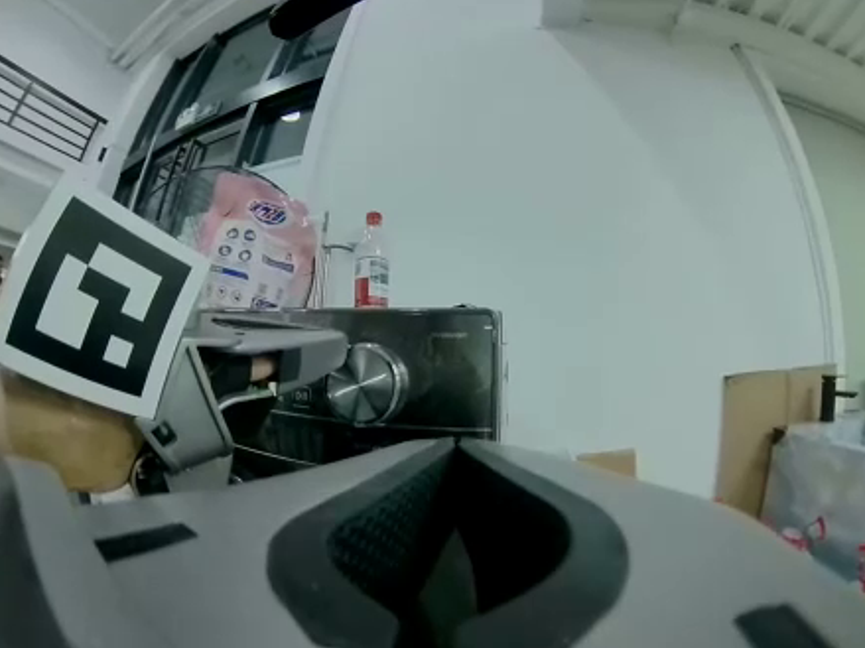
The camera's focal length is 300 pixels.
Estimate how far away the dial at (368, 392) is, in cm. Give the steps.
Real size ≈ 6.5 cm
Endpoints: (368, 343), (368, 426)
Size in pixels = 426 - 343 = 83 px
Depth = focal length · real size / size in pixels = 300 · 6.5 / 83 = 23.5 cm
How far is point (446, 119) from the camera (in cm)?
115.3
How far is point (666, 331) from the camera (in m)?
0.897
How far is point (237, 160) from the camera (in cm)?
173.4
